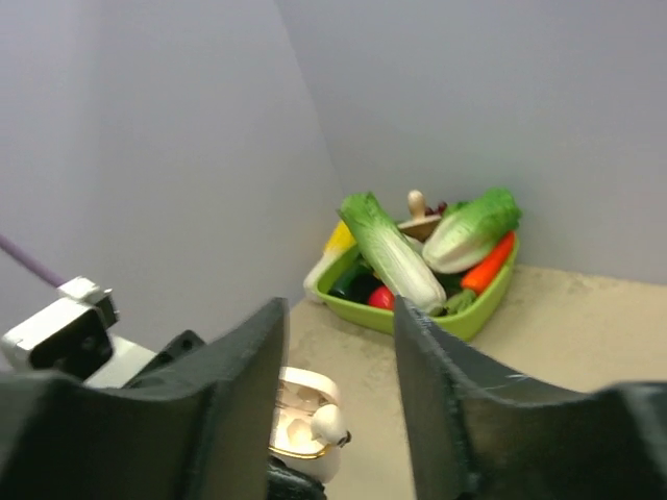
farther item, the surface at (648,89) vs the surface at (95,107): surface at (95,107)
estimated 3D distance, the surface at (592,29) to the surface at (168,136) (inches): 26
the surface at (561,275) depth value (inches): 28
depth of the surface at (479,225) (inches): 26
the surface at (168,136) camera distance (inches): 29
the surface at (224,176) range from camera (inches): 32
